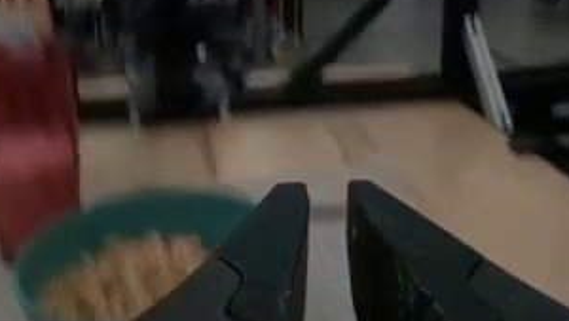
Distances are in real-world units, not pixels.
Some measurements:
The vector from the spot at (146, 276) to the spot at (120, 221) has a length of 6 centimetres.
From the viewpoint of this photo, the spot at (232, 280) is 7 centimetres away.
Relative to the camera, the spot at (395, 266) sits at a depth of 8 centimetres.
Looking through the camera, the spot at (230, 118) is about 77 centimetres away.
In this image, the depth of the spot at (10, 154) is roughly 42 centimetres.
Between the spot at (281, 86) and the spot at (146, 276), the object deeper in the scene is the spot at (281, 86).
